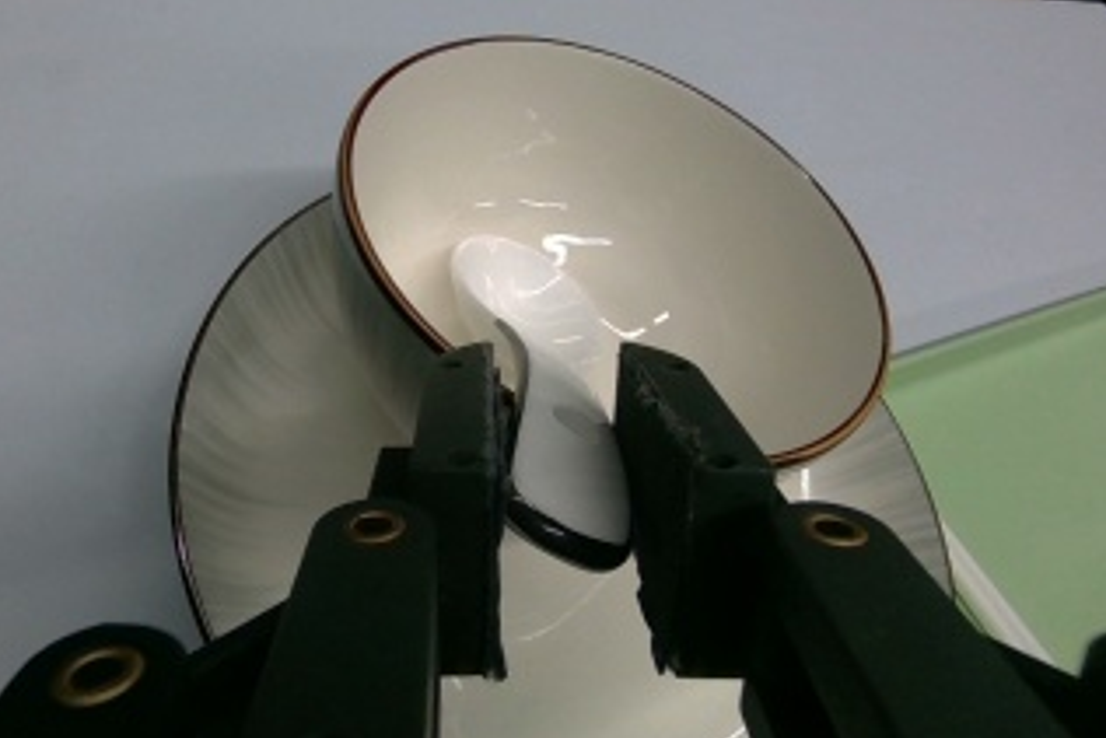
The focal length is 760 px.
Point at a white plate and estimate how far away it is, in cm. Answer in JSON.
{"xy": [285, 424], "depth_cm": 17.0}
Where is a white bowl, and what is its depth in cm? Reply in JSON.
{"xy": [530, 141], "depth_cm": 18.3}
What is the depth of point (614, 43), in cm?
33.7
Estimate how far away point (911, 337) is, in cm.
28.2
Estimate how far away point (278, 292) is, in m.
0.174
